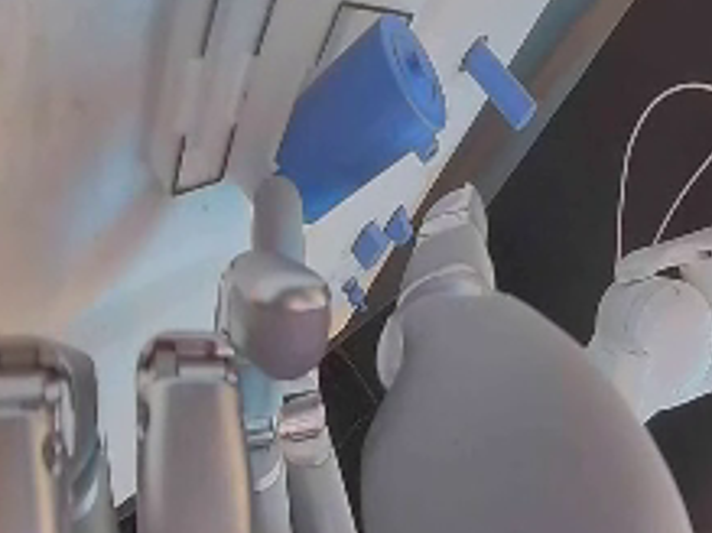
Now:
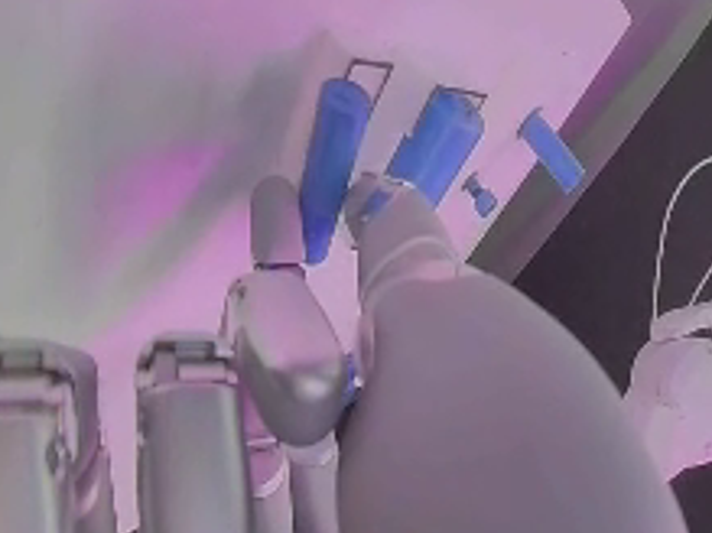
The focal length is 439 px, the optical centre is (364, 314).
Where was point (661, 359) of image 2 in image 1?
[627, 302]
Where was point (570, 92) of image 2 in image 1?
[520, 22]
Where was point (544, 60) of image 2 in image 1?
out of view
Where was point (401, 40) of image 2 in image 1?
out of view
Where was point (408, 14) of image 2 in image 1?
out of view
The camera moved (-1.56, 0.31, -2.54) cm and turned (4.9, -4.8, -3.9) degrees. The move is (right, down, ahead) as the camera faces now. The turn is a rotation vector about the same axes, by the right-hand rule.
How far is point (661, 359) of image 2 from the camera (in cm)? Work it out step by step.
Same point in image 1: (627, 302)
Lens distortion: too large to triangulate
Depth ≈ 32.0 cm
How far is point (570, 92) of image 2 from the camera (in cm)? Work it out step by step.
Same point in image 1: (520, 22)
Lens distortion: too large to triangulate
Depth ≈ 28.3 cm
